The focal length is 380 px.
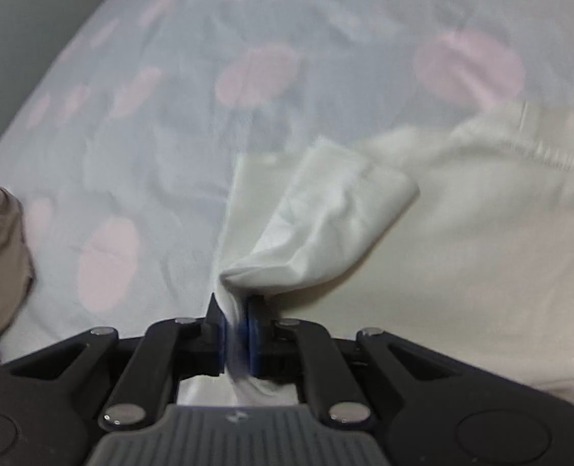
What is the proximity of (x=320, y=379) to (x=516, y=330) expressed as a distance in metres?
0.097

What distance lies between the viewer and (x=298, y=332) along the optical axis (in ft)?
0.315

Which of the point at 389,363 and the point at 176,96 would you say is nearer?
the point at 389,363

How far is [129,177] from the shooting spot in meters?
0.262

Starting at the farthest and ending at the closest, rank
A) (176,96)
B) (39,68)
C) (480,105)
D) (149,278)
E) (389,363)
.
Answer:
(39,68) → (176,96) → (149,278) → (480,105) → (389,363)

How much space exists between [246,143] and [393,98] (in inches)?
3.54

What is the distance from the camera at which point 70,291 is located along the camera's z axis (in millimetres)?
237

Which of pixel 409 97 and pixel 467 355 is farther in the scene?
pixel 409 97

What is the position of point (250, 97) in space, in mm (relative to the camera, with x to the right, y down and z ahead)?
(-23, -89, 242)

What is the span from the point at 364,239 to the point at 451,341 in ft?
0.174

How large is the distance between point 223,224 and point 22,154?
0.393 meters

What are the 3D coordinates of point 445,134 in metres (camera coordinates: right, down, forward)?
(0.078, -0.046, 0.171)

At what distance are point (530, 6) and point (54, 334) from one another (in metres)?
0.392

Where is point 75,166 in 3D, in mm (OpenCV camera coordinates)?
(-197, -62, 315)

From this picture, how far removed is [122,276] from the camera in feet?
0.721

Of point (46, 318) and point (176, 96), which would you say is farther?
point (176, 96)

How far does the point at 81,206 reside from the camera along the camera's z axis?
27.7 cm

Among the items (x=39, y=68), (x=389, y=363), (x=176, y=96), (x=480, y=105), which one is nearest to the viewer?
(x=389, y=363)

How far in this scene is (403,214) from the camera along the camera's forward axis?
15.5 centimetres

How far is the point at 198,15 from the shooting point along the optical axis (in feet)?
1.132

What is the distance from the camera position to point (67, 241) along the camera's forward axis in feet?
0.871

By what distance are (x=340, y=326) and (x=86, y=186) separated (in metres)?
0.248

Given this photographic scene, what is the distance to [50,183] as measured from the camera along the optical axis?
0.326 metres
